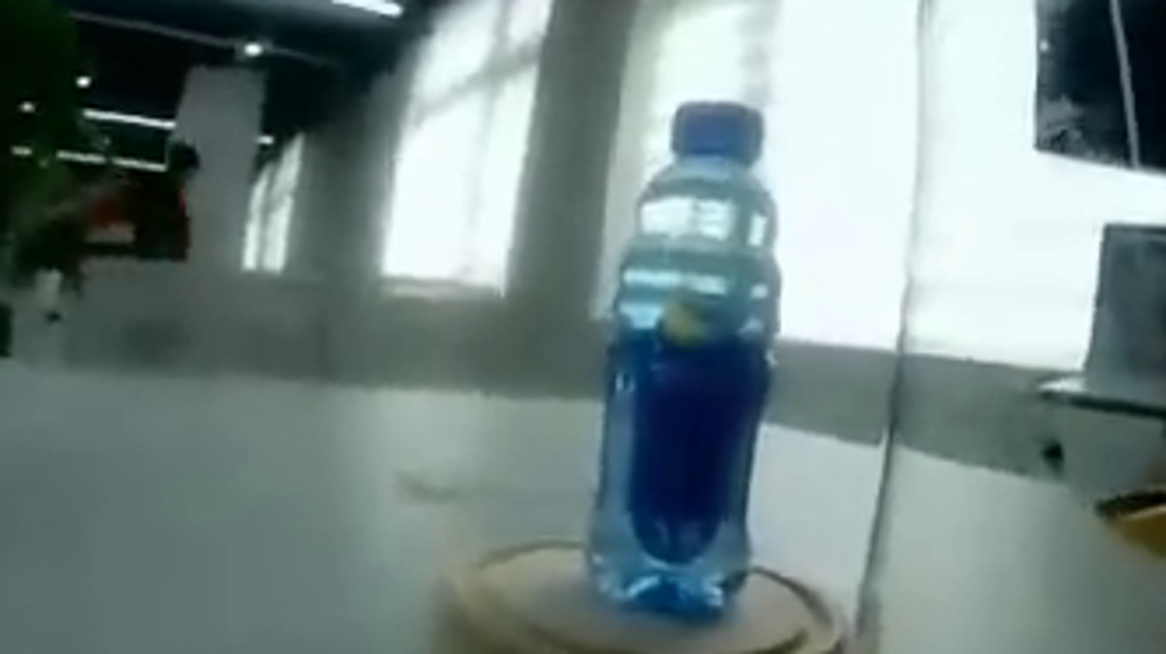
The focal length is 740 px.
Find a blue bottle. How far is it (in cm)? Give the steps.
Location: (695, 288)
Endpoints: (610, 350), (770, 367)
Size in the image = sqrt((770 - 610)**2 + (367 - 350)**2) = 161 px
True size ~ 6.4 cm
Distance = focal length * true size / size in the image = 740 * 6.4 / 161 = 29.4 cm
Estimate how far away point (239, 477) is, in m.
0.443
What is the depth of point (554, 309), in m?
2.566
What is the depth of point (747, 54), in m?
2.017
